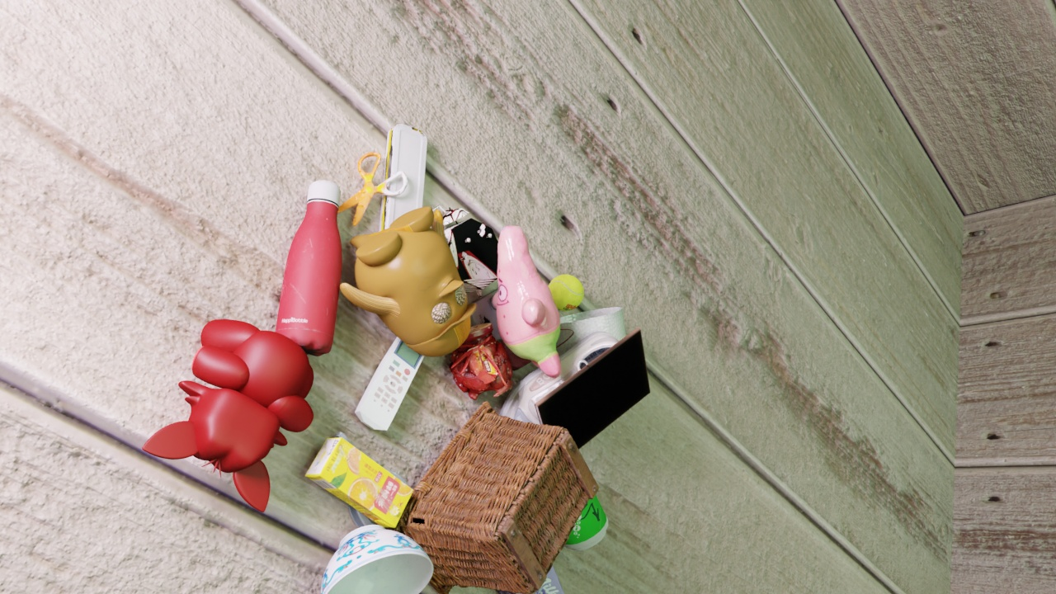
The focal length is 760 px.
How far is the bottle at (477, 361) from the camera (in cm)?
115.9
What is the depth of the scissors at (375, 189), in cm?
111.0
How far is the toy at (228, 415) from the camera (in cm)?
88.5
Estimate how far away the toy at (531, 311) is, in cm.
115.3
